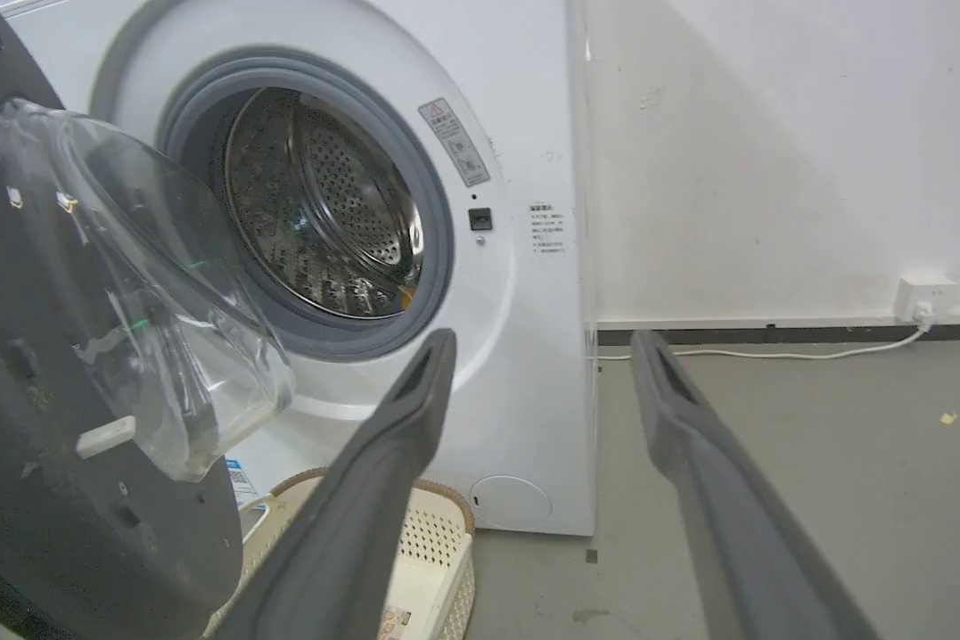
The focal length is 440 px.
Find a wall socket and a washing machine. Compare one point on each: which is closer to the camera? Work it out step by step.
Wall socket: at (927, 288), depth ≈ 89.3 cm
Washing machine: at (373, 118), depth ≈ 40.4 cm
Depths: 40.4 < 89.3
Closer to the camera: washing machine
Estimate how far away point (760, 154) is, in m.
0.85
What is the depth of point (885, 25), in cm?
71.5
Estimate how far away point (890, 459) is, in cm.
70.5
